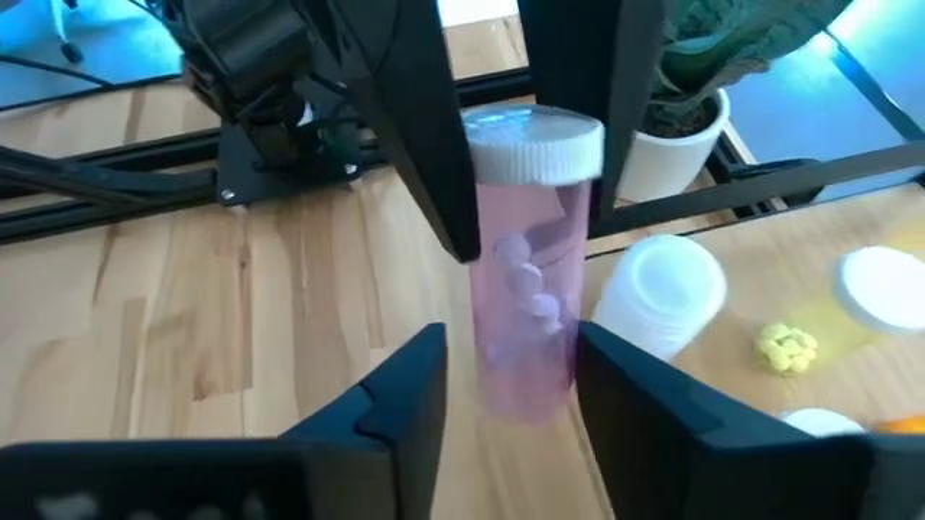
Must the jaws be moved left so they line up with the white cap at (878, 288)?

no

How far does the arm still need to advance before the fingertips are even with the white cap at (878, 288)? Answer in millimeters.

30mm

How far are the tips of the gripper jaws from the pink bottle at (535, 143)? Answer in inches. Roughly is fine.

2in

